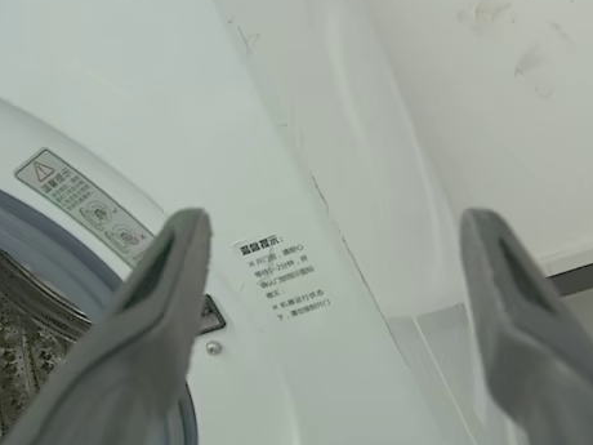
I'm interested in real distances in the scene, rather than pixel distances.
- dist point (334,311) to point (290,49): 14.1 cm
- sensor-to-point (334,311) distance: 32.7 cm
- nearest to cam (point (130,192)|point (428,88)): Point (130,192)
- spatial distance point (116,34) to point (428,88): 66.8 cm
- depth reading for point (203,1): 26.6 cm
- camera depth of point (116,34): 27.8 cm
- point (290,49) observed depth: 34.2 cm
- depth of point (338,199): 32.4 cm
